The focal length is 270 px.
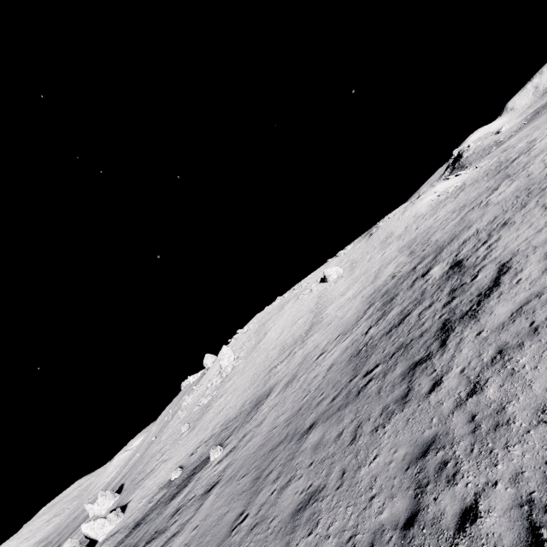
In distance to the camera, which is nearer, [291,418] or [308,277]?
[291,418]

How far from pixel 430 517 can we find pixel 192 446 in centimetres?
2990

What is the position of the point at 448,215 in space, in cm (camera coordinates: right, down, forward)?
(1984, -655, 3105)

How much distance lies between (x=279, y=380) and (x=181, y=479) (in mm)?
11163

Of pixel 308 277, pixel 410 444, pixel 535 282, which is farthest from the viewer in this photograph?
pixel 308 277

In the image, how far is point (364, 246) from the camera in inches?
2083

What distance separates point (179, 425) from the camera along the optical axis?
41531 mm

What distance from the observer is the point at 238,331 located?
6147cm

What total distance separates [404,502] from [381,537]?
819 mm

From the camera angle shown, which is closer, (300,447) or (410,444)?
(410,444)

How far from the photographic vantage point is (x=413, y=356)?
11055mm

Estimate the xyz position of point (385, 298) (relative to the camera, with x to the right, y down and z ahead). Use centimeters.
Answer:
(911, 206, 2233)

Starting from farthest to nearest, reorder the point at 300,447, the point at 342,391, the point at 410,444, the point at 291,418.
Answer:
1. the point at 291,418
2. the point at 342,391
3. the point at 300,447
4. the point at 410,444

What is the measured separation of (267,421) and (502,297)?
15.3 meters

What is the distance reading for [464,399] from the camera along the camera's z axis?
23.4 ft

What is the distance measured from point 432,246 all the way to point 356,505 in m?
23.5

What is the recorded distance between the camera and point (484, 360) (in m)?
7.81

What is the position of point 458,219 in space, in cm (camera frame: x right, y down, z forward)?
(1790, -525, 2645)

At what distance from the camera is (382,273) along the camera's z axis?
31.0 meters

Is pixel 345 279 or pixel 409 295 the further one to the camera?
pixel 345 279

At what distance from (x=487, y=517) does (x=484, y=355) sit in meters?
4.57

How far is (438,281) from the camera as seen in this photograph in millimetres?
16281

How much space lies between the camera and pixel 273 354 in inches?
1425
